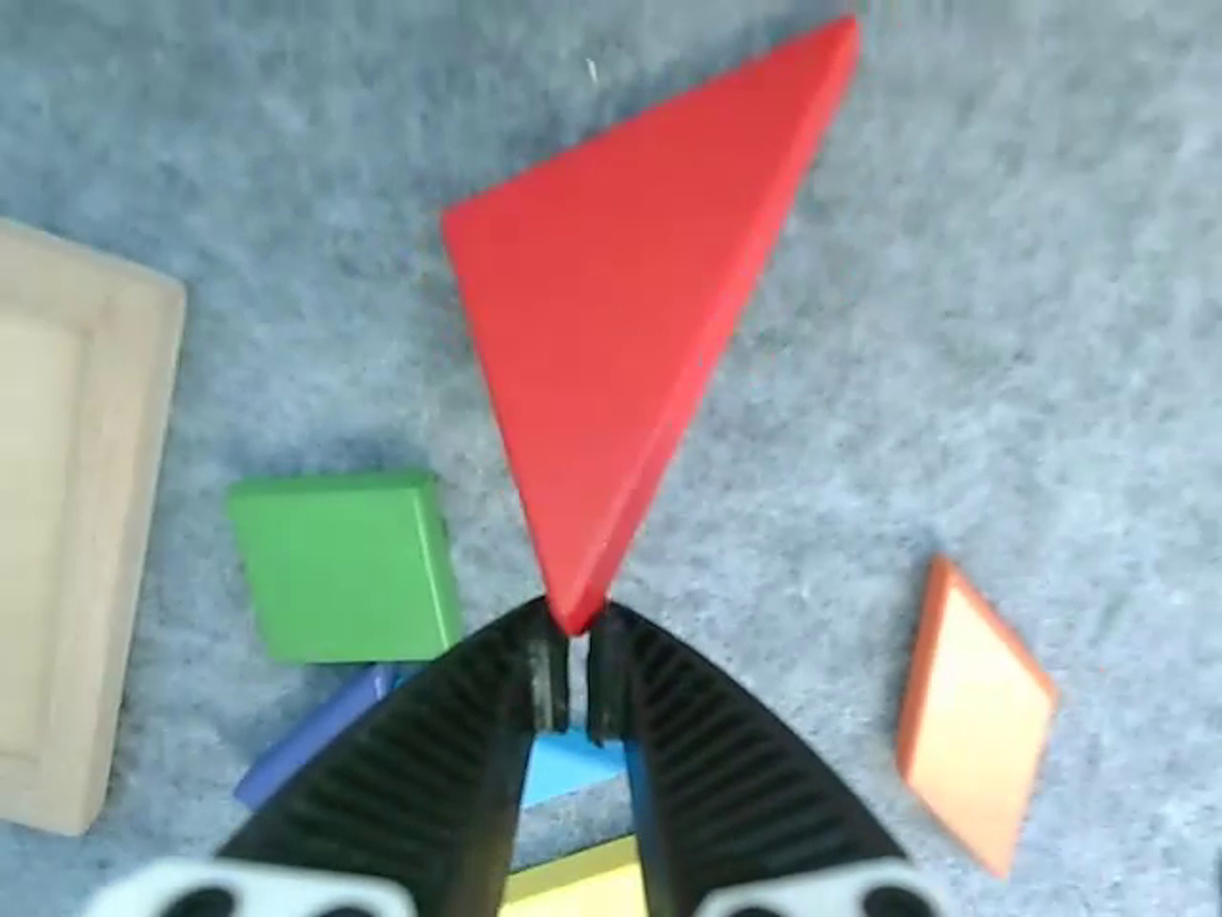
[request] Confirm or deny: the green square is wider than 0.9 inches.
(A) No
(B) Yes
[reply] (B)
